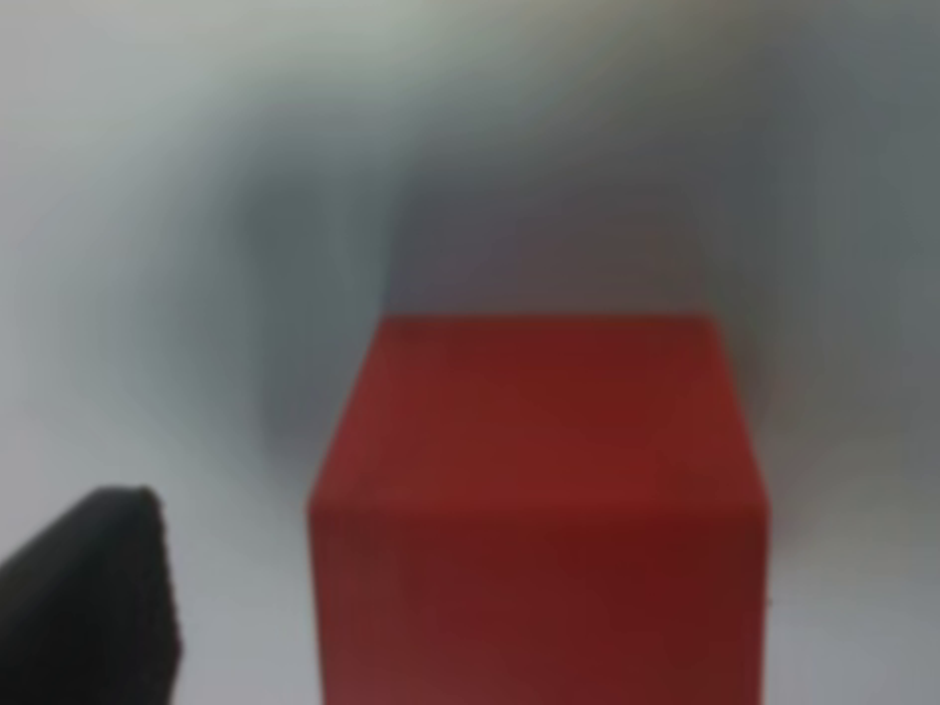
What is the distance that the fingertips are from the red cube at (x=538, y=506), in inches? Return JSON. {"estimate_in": 1.0}
